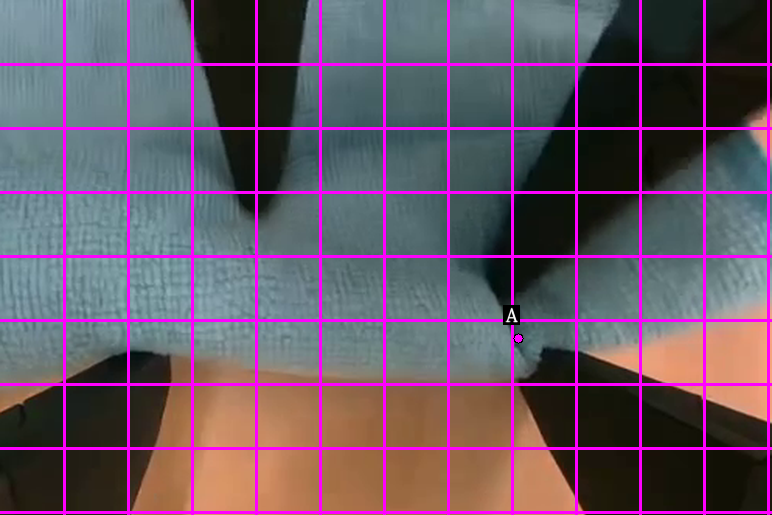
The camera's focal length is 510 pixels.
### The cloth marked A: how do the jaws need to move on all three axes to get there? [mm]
Right by 30 millimeters, up by 9 millimeters, back by 5 millimeters

